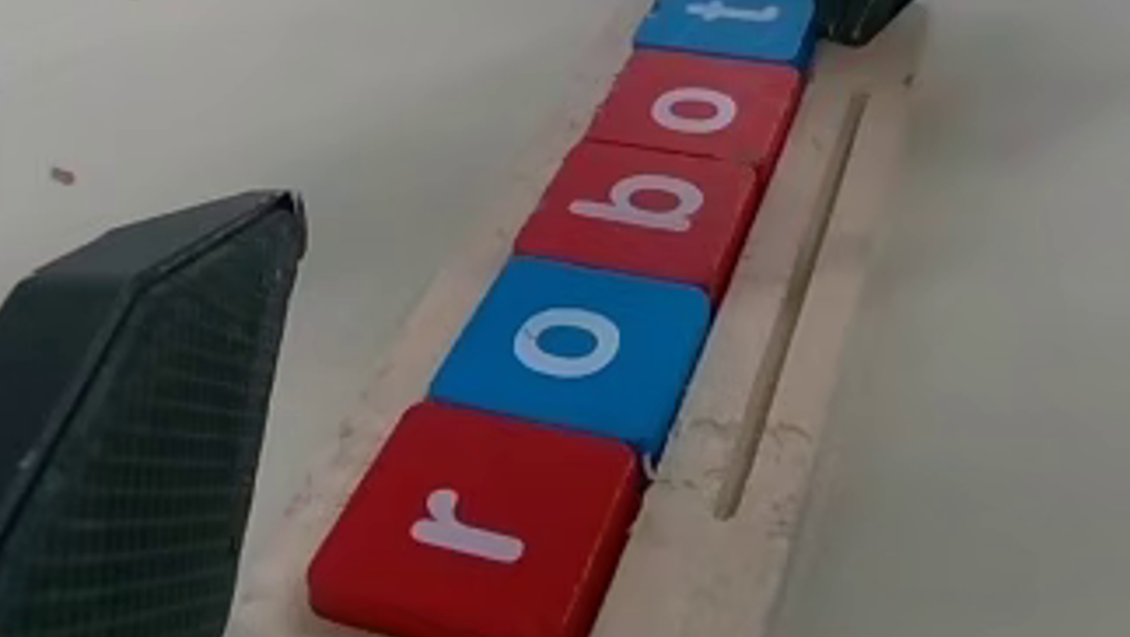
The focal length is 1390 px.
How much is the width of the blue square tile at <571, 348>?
Close to 3.2 centimetres.
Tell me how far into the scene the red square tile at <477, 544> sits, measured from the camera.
It's about 16.2 centimetres away.
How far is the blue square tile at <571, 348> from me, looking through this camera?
It's 19.0 centimetres away.
